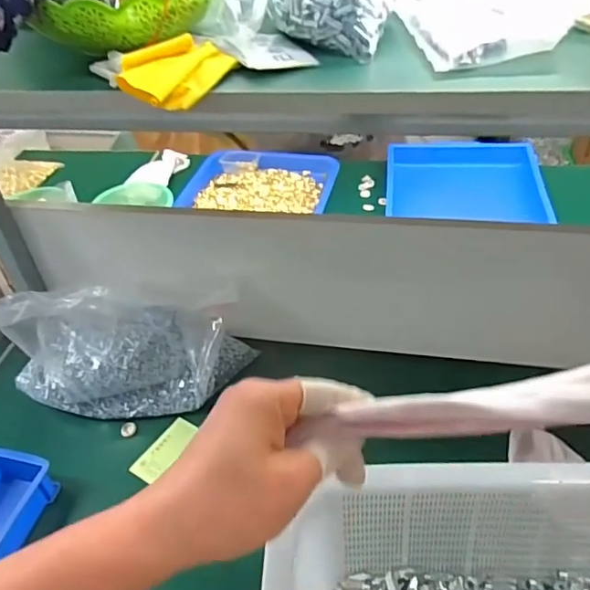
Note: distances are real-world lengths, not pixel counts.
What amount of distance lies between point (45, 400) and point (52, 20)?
49.7cm

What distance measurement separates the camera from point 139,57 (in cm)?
42.9

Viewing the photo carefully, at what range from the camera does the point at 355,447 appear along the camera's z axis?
0.913 ft

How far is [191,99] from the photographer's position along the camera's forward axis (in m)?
0.415

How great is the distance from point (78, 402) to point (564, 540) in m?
0.610

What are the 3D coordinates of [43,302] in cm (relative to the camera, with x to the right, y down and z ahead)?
(-34.1, 1.1, 72.4)

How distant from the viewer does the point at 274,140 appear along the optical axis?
1223 millimetres

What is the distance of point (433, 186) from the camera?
1.064m

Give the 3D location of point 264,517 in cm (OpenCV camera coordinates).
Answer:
(-1.4, 10.1, 24.1)

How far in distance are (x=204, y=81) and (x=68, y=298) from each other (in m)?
0.423

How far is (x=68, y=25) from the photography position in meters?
0.446

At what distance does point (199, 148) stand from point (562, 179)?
1.554 meters

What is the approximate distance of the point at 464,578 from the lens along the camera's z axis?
51.2 cm

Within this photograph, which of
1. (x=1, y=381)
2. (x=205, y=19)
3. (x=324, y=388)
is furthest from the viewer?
(x=1, y=381)

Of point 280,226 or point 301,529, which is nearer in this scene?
point 301,529

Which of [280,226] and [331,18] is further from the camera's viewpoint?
[280,226]

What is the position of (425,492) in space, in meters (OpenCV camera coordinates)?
(0.117, 0.178, 0.482)

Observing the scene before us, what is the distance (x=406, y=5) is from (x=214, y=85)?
214mm

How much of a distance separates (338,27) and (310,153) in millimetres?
809

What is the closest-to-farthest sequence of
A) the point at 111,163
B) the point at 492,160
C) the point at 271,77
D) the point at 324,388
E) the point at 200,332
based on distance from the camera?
the point at 324,388 < the point at 271,77 < the point at 200,332 < the point at 492,160 < the point at 111,163

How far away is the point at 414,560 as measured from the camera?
52.3 centimetres

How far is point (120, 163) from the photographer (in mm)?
1467

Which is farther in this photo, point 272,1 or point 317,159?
point 317,159
